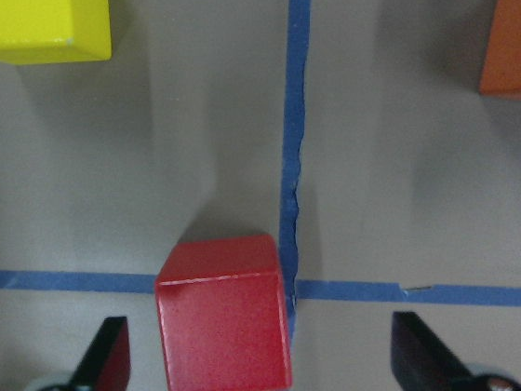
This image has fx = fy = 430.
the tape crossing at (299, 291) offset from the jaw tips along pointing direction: 51mm
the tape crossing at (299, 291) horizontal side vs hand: right
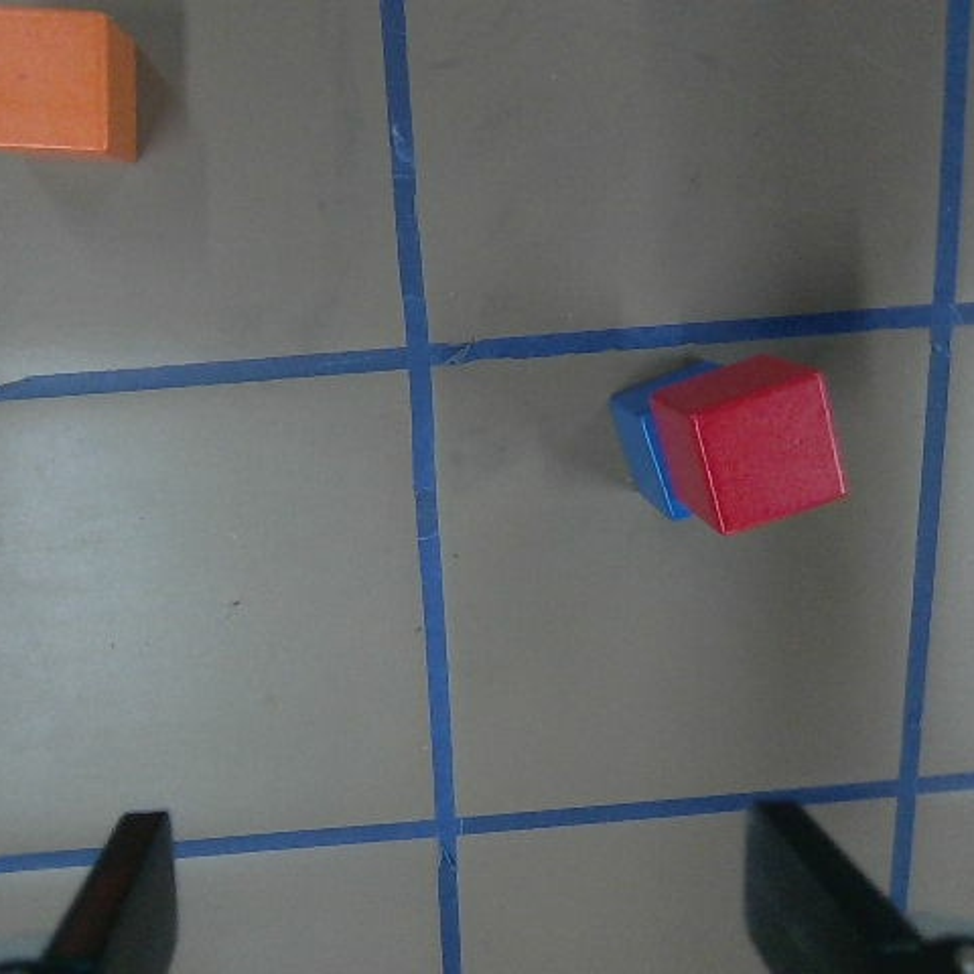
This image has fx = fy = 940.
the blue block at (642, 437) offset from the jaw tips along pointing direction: 233mm
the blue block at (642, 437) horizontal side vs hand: right
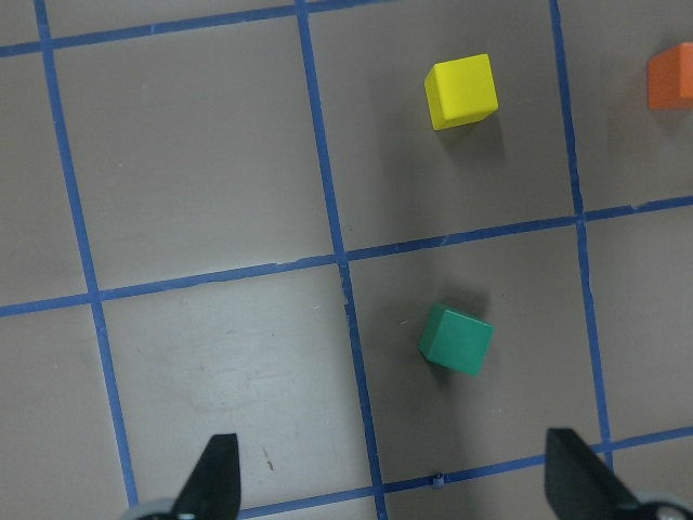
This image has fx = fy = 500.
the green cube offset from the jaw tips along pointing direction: 283mm
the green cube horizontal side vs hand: right
